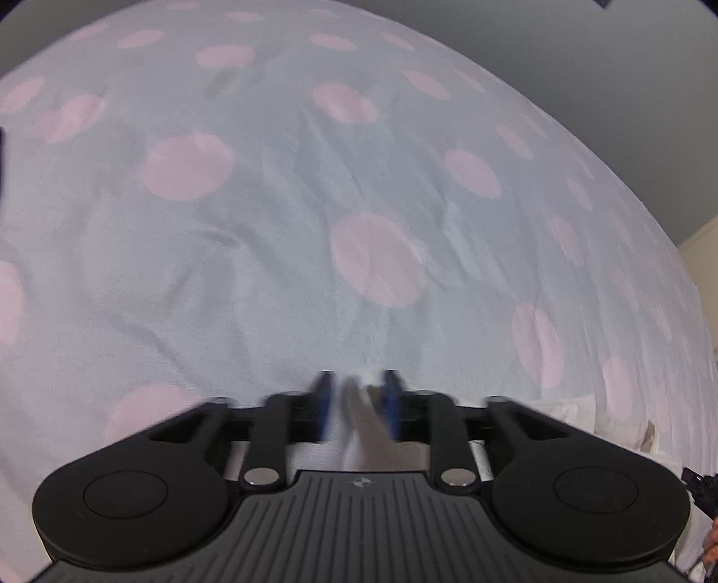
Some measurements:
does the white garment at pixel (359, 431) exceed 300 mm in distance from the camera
no

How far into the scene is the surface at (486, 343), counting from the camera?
I'd estimate 254 mm.

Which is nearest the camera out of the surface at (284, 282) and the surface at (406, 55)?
The surface at (284, 282) is the nearer one.

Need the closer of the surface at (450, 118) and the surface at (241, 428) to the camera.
That would be the surface at (241, 428).

